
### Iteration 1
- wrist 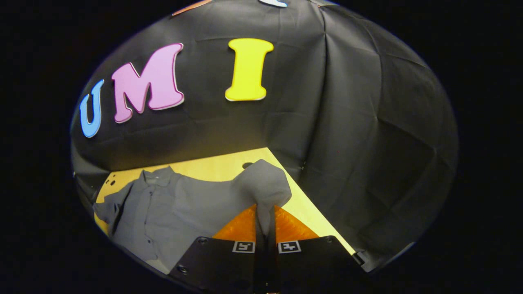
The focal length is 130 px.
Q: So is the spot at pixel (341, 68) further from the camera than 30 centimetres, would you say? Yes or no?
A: yes
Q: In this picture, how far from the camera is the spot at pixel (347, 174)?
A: The camera is 51.7 centimetres from the spot at pixel (347, 174).
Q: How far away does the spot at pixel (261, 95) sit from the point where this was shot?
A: That's 47.9 centimetres.
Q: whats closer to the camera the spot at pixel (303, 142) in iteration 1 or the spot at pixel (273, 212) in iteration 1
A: The spot at pixel (273, 212) in iteration 1 is nearer the lens.

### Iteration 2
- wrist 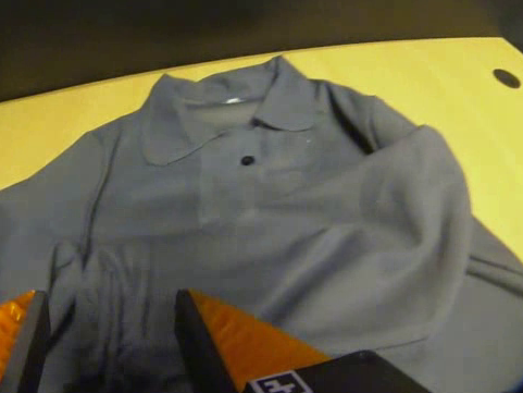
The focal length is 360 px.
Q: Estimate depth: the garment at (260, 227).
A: Estimated at 31.3 centimetres.
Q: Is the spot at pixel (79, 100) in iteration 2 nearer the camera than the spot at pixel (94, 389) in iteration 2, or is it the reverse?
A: The closer one is the spot at pixel (94, 389) in iteration 2.
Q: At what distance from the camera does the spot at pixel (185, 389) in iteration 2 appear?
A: Close to 22.0 centimetres.
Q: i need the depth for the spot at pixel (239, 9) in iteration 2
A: It's 39.6 centimetres away.
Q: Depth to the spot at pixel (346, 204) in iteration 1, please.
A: I'd say 54.4 centimetres.
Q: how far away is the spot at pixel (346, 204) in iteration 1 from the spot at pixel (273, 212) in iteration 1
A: Straight line: 66.0 centimetres.
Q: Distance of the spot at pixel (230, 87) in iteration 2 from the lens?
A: I'd say 43.1 centimetres.
